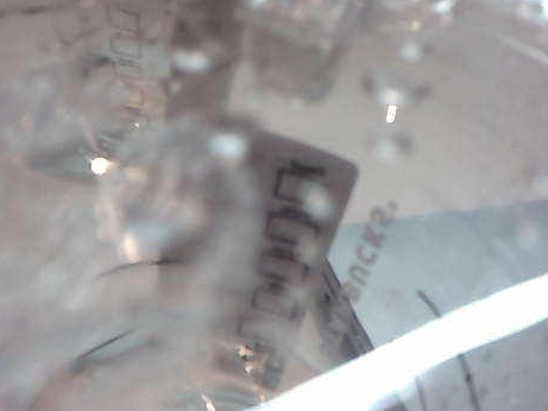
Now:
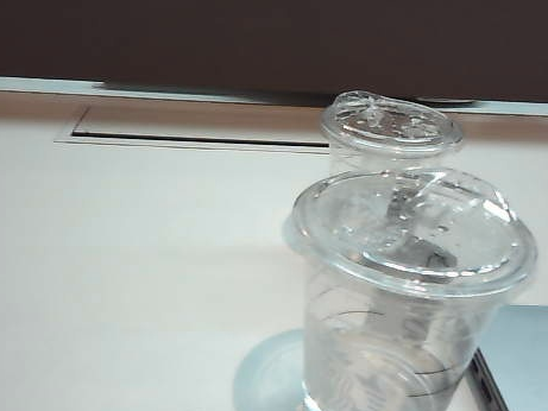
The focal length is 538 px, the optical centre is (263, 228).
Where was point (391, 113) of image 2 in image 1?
out of view
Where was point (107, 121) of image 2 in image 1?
out of view
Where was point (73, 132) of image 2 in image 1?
out of view
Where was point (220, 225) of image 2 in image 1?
out of view
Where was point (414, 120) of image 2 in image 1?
out of view
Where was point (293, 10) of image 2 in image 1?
out of view
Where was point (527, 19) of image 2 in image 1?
out of view
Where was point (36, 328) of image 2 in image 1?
out of view
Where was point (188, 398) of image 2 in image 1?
out of view
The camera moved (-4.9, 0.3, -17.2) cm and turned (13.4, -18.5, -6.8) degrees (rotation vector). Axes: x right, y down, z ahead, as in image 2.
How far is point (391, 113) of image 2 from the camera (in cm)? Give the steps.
Same point in image 1: out of view, so can't triangulate
Estimated depth ≈ 37.4 cm
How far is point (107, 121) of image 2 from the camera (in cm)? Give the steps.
Same point in image 1: out of view, so can't triangulate
Estimated depth ≈ 63.6 cm
